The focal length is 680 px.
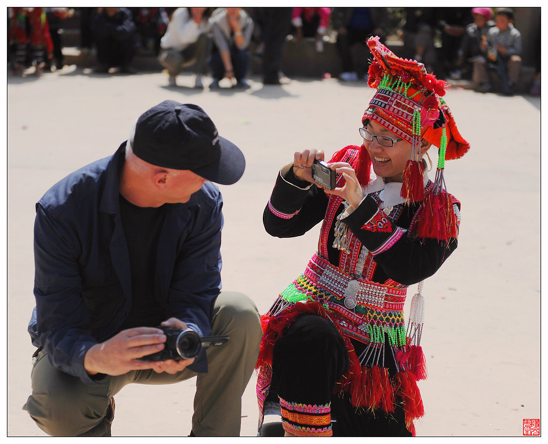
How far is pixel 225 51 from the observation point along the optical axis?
9688 mm

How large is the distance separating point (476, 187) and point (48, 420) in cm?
462

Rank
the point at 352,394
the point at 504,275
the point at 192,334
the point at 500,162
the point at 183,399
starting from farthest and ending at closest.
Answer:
the point at 500,162 > the point at 504,275 > the point at 183,399 > the point at 352,394 > the point at 192,334

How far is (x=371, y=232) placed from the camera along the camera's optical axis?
247 centimetres

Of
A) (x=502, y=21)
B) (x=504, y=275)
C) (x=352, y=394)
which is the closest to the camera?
(x=352, y=394)

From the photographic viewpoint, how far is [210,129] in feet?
7.22

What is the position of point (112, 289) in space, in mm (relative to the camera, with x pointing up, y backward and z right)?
(-237, -2383, -568)

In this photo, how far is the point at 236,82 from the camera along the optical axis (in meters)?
10.1

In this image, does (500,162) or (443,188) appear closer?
(443,188)

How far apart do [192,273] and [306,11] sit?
31.7ft

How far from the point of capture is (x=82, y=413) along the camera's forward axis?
2.24 meters

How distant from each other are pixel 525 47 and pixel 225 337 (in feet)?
32.2

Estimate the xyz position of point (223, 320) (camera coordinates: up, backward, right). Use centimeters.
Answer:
(-35, -238, -18)

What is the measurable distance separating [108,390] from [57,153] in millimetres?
4630

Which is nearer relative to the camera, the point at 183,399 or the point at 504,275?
the point at 183,399

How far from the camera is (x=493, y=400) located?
3041 millimetres

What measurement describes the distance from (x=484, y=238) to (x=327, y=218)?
2.54 meters

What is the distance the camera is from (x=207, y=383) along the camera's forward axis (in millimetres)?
2449

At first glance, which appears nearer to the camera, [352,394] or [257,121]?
[352,394]

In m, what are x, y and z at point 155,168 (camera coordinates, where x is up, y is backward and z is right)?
(0.17, -2.18, -0.38)

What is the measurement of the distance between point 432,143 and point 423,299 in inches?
24.6

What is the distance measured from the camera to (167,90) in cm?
955

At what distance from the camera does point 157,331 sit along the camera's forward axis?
2.09m
